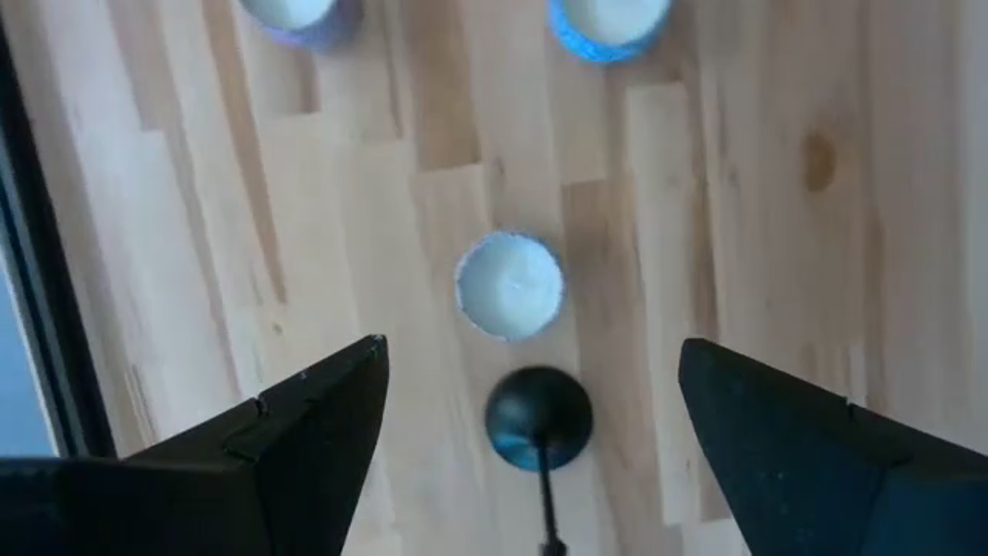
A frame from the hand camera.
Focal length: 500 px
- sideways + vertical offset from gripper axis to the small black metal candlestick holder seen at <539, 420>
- 1.5 centimetres right; 12.9 centimetres down
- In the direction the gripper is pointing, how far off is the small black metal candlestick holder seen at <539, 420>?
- 16.2 centimetres
